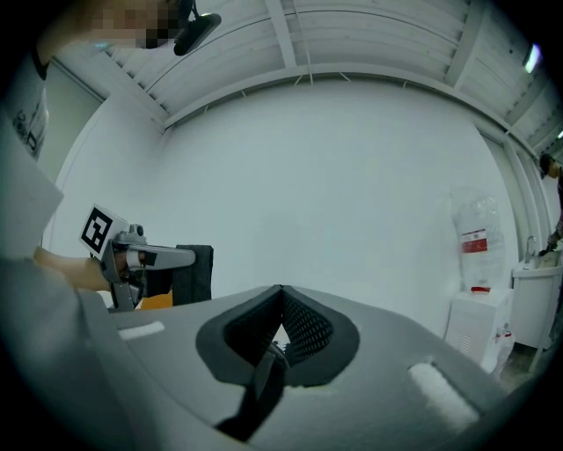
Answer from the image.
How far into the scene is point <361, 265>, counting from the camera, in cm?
Close to 52.4 cm.
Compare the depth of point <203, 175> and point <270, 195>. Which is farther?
point <203, 175>
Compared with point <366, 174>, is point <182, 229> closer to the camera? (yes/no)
No
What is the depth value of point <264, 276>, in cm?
That's 61.8 cm.
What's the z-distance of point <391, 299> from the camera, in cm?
About 44.8 cm from the camera.
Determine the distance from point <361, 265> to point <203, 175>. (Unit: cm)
About 115.5 cm apart.
